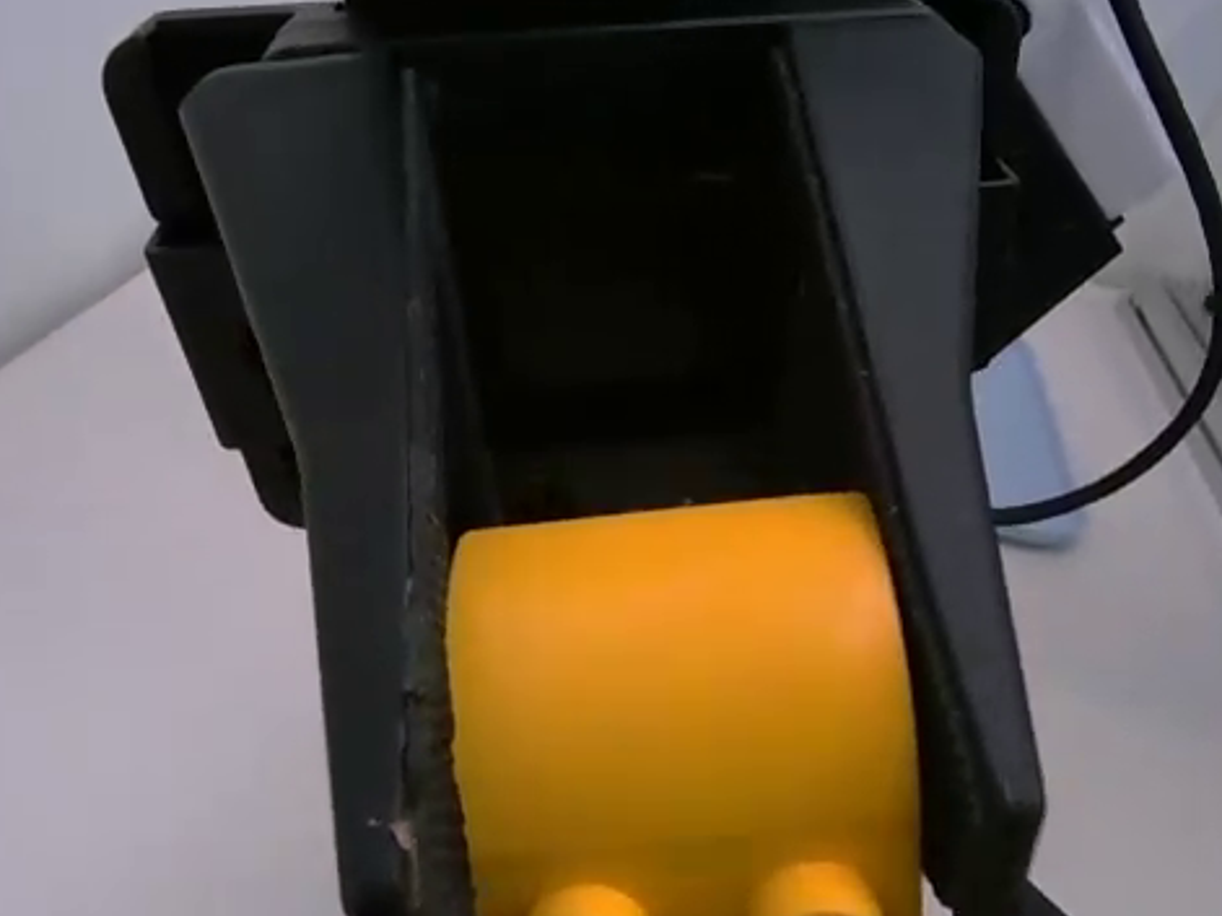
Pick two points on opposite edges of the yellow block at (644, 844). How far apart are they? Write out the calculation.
True span ≈ 2.9 cm
Opposite edges: (473, 860), (917, 820)
Span in pixels = sqrt((917 - 473)^2 + (860 - 820)^2) = 446 px
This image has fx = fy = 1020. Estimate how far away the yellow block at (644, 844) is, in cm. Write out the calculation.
Depth = focal length * true span / span in pixels = 1020 * 2.9 / 446 = 6.6 cm
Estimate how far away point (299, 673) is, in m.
0.380
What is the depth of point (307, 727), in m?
0.361
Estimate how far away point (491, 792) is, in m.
0.064
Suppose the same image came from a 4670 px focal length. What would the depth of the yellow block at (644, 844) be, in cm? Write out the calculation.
Depth = focal length * true span / span in pixels = 4670 * 2.9 / 446 = 30.4 cm
